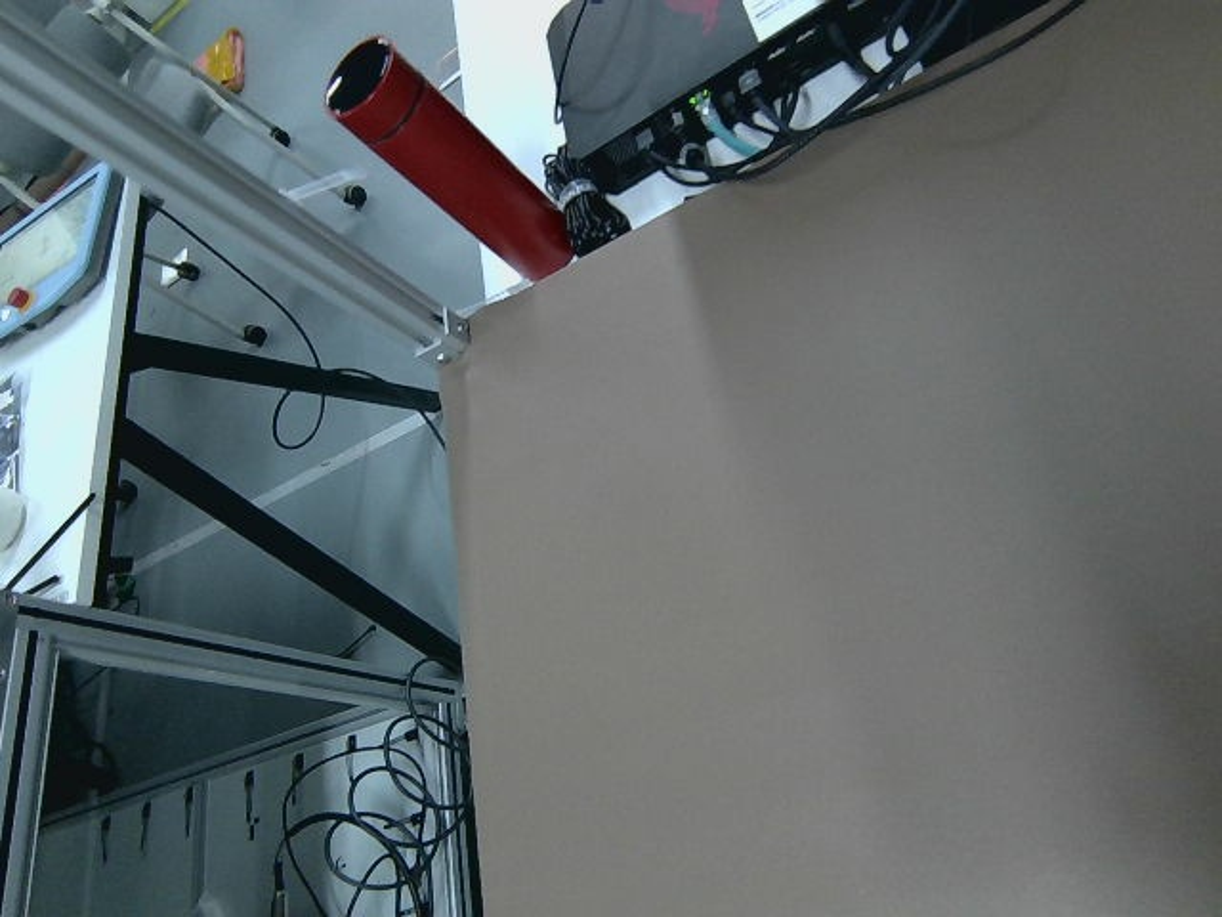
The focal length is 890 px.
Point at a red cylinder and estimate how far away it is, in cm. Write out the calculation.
Pixel: (449, 165)
Opposite edges: (342, 60), (555, 270)
Apparent size = √((555 − 342)² + (270 − 60)²) = 299 px
True size ≈ 19.6 cm
Distance = focal length × true size ÷ apparent size = 890 × 19.6 ÷ 299 = 58.3 cm
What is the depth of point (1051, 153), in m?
0.49
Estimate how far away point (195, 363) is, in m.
1.25
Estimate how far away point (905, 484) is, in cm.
47.2
